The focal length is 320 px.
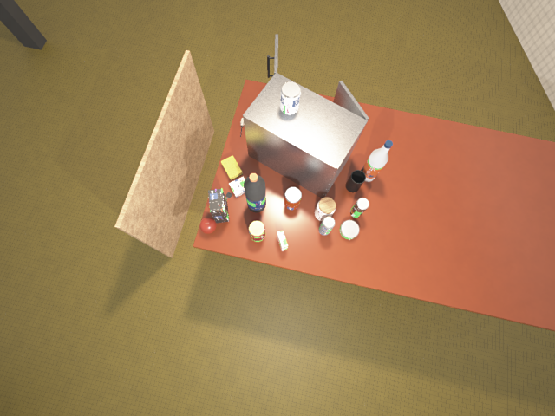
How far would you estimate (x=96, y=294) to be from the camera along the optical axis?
1977 millimetres

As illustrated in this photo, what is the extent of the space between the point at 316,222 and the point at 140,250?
1.235 m

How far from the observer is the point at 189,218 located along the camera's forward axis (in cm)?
214.0

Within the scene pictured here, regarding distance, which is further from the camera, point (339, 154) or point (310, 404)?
point (310, 404)

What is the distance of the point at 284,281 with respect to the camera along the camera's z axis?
6.645 feet

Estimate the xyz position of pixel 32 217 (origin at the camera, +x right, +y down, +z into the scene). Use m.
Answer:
(-1.623, 0.066, 2.120)

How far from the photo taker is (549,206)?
1526 millimetres

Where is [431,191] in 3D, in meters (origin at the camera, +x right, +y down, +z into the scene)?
(0.740, -0.081, 1.538)

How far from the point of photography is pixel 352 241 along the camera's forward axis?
4.766 ft

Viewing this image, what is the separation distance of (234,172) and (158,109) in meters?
1.261

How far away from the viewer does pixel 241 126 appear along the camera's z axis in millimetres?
1618

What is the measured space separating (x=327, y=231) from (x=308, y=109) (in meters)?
0.517

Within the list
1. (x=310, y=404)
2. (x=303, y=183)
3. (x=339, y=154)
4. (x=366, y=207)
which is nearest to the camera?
(x=339, y=154)

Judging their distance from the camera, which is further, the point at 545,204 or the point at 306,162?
the point at 545,204

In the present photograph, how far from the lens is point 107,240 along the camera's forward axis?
6.834 ft

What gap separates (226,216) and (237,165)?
0.896 ft

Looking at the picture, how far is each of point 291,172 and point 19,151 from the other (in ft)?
6.810

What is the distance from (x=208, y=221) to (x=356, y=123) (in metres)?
0.742

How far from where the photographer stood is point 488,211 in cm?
151.1

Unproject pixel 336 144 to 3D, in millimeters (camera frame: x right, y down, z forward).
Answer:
(225, -246, 1232)

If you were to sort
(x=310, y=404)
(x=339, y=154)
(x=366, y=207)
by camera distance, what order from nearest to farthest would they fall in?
(x=339, y=154) < (x=366, y=207) < (x=310, y=404)

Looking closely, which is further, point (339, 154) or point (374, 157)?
point (374, 157)

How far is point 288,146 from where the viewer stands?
126.7 centimetres
